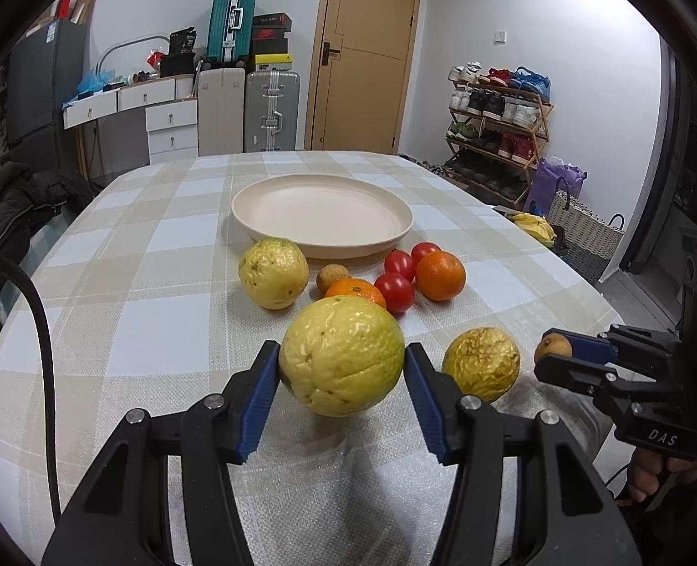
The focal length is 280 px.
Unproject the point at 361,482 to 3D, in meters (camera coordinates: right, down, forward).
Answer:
(0.008, 0.110, 0.125)

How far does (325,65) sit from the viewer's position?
1990 mm

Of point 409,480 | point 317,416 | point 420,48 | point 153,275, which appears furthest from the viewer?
point 420,48

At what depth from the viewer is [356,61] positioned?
2053mm

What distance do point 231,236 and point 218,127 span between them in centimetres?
182.7

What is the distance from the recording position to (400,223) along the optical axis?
356 mm

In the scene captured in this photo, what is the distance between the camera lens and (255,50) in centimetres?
140.9

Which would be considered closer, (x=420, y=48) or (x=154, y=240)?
(x=154, y=240)

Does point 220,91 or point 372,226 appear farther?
point 220,91

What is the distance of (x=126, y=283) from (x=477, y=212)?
564mm

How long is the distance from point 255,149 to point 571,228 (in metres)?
2.037

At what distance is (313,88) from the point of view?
2115 millimetres

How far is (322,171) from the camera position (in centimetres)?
56.2

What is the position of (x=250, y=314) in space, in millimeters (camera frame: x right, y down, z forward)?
(-81, 26, 220)

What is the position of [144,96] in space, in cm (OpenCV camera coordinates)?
(-137.9, -125.0, 118.3)

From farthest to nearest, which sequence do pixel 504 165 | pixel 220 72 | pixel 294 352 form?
pixel 504 165
pixel 220 72
pixel 294 352

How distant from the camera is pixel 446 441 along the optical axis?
6.0 cm

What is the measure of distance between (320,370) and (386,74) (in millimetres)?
3035

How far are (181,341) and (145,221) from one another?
25.1 centimetres

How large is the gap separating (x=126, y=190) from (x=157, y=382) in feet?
1.579

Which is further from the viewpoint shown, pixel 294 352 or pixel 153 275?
pixel 153 275

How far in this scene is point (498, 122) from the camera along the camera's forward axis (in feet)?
4.830

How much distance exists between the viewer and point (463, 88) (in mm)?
1658
